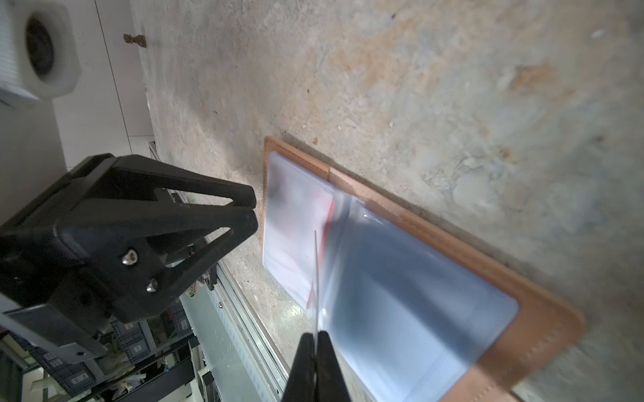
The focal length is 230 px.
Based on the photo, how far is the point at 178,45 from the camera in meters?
0.257

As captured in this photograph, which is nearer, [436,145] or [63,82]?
[436,145]

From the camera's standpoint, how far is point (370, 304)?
123 millimetres

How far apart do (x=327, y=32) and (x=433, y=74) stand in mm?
57

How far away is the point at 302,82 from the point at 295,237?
0.092 metres

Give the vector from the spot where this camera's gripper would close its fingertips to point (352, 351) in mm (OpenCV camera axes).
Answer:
(27, 29, 49)

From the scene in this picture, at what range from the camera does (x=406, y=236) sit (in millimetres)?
99

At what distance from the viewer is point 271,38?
0.137 meters

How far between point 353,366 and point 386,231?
90mm

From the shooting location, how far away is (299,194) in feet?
0.480

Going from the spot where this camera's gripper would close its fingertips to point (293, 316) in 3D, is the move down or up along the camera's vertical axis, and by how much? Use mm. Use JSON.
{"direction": "down", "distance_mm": 33}

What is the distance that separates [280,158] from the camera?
5.89 inches

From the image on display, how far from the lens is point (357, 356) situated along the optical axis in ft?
0.461

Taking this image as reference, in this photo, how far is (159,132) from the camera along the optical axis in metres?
0.456

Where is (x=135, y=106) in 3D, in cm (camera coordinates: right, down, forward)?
(-39.4, -23.2, 50.6)

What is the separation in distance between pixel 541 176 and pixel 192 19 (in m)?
0.285

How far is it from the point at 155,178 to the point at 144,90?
19.76 inches

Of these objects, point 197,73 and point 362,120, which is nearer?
point 362,120

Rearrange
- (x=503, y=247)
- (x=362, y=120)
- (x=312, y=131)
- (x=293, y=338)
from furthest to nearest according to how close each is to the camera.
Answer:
(x=293, y=338)
(x=312, y=131)
(x=362, y=120)
(x=503, y=247)

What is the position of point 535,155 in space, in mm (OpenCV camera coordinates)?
(64, -16, 64)

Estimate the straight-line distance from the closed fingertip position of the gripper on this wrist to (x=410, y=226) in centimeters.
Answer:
6.4

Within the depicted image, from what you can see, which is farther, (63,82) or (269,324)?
(269,324)

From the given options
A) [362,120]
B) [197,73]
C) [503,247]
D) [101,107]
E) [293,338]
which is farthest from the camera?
[101,107]

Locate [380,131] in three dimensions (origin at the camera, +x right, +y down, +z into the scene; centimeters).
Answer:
(3.0, -3.4, 9.8)

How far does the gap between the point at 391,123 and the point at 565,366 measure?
94 mm

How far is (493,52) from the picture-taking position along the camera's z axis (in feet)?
0.215

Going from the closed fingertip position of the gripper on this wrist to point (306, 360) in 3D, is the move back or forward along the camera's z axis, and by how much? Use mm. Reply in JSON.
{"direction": "back", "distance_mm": 19}
